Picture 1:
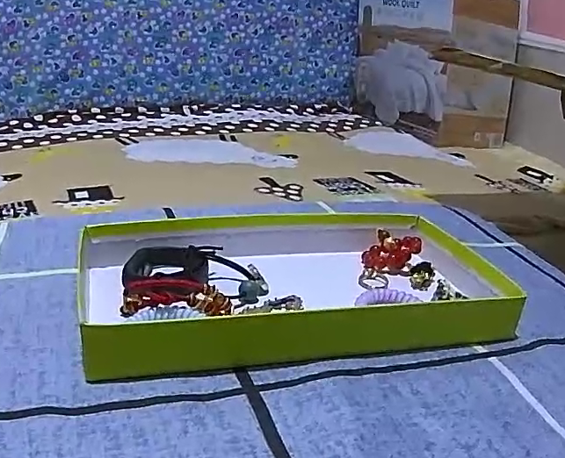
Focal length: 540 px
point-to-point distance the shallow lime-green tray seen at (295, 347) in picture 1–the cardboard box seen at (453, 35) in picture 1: 1261 millimeters
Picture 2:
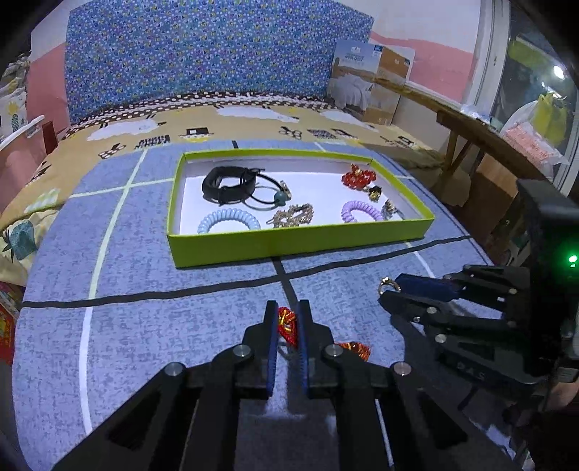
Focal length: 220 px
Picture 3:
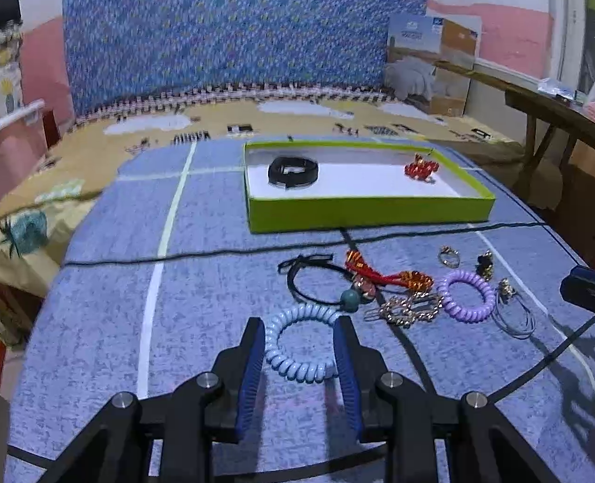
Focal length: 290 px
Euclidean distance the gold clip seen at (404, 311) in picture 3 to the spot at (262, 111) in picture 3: 913 millimeters
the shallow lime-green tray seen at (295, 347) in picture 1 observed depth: 285 millimeters
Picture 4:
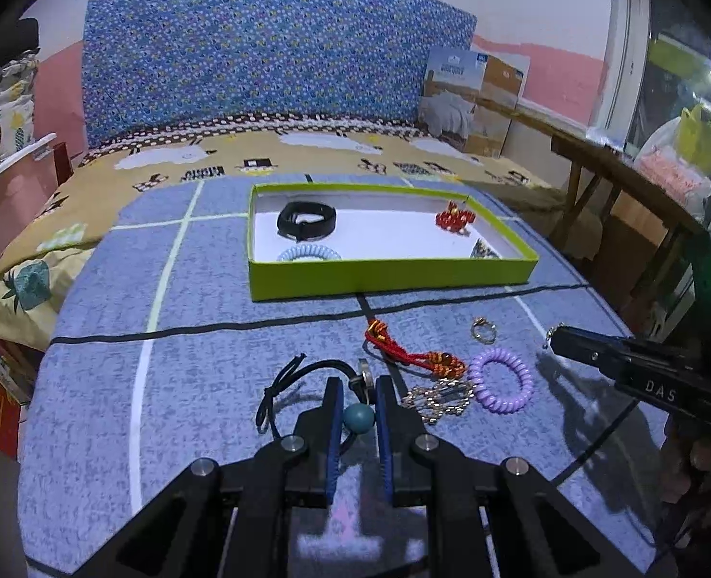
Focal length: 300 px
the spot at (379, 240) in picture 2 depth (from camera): 209 millimeters
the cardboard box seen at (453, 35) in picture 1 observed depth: 1311 millimeters
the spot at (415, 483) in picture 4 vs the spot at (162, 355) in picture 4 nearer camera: the spot at (415, 483) in picture 4
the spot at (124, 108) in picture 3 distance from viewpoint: 983 millimeters
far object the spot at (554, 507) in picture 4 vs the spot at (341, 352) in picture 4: the spot at (341, 352) in picture 4
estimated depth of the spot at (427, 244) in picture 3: 245 millimeters
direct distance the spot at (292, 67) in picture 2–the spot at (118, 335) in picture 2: 1525 millimeters
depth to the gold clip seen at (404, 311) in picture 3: 182 millimeters
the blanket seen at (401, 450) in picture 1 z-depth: 228 millimeters
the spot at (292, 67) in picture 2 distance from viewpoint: 1051 millimeters
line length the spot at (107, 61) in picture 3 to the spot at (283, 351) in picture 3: 1495 millimeters
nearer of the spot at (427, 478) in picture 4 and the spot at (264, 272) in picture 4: the spot at (427, 478) in picture 4
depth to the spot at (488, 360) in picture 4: 192 millimeters
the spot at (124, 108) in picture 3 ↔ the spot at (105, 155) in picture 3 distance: 614 millimeters
